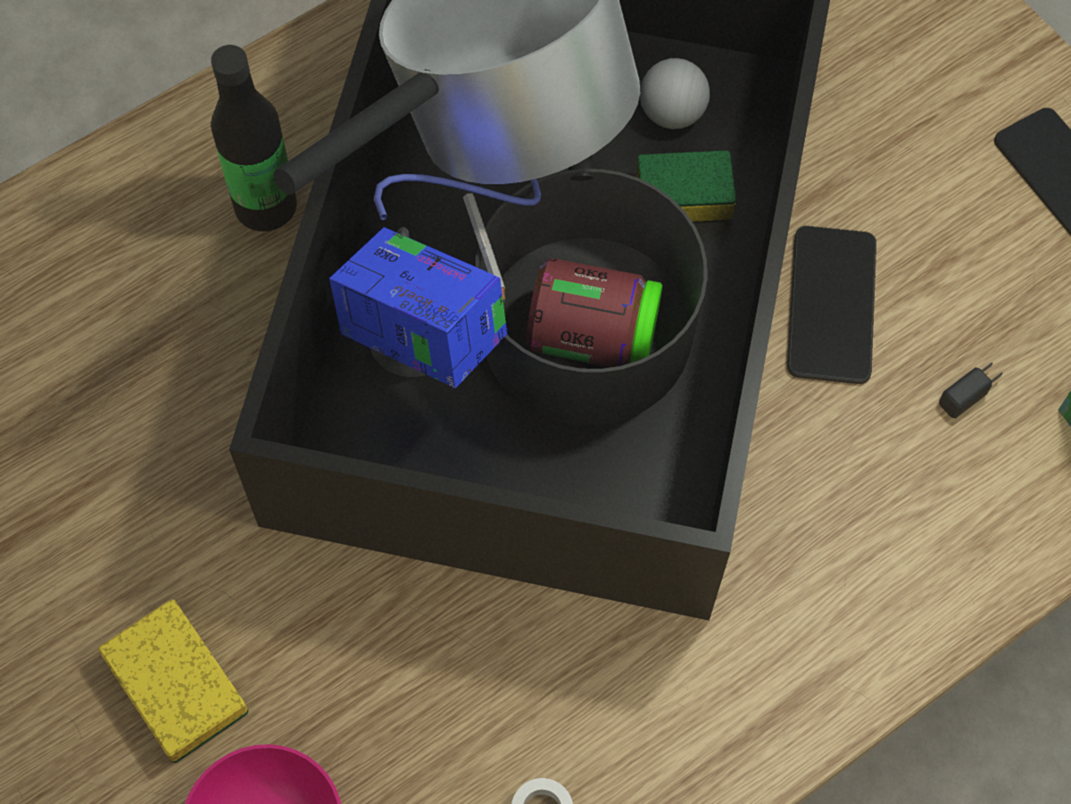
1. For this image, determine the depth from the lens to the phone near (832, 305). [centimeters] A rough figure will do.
164 cm.
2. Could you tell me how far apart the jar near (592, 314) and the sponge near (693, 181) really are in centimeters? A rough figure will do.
20 cm.
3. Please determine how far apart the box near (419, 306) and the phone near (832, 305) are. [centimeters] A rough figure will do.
42 cm.
